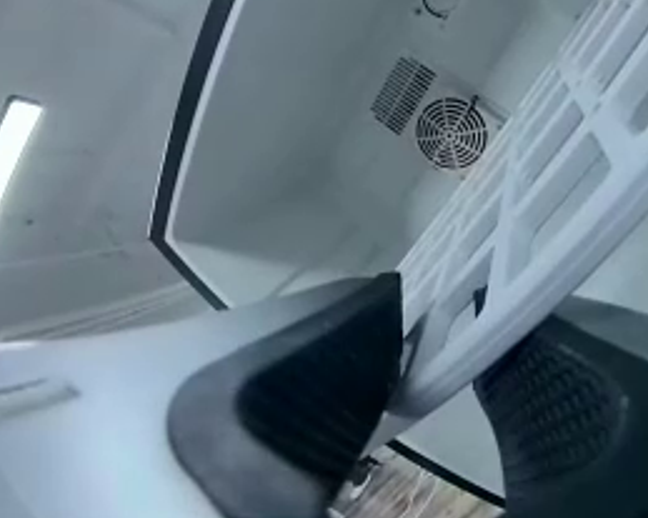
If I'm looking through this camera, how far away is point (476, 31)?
Point (476, 31) sits about 29.7cm away.
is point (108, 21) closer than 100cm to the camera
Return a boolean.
false
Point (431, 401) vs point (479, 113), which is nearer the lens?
That's point (431, 401).
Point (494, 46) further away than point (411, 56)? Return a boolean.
false
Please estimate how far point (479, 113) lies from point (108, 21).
Estimated: 260.4cm.
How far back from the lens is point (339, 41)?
31.1cm or so.
